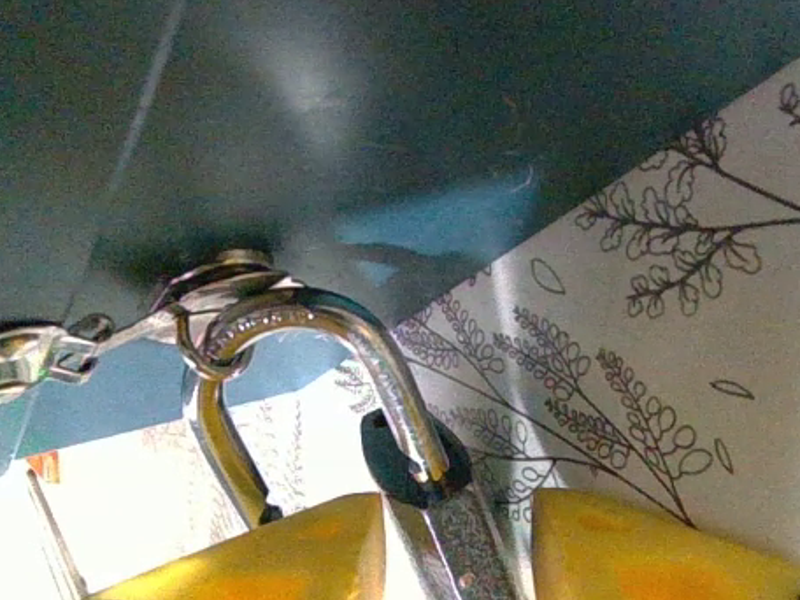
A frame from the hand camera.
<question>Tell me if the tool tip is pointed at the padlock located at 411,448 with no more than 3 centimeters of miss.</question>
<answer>yes</answer>
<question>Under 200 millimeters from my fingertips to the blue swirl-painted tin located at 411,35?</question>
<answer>yes</answer>
